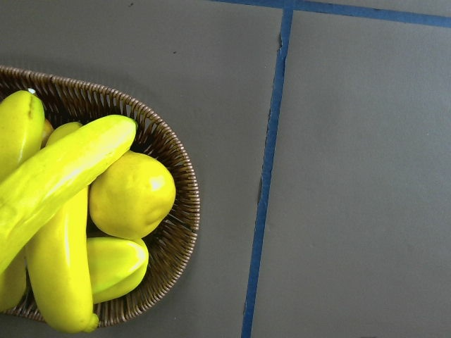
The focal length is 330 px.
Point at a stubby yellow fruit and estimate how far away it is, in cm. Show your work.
Position in the image: (131, 193)
Edges: (100, 229), (163, 165)
Span in pixels = sqrt((163 - 100)^2 + (229 - 165)^2) = 90 px
Real span: about 7.7 cm
Depth = focal length * real span / span in pixels = 330 * 7.7 / 90 = 28.2 cm
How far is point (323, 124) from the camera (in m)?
0.34
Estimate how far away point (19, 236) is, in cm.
21.1
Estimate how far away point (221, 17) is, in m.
0.33
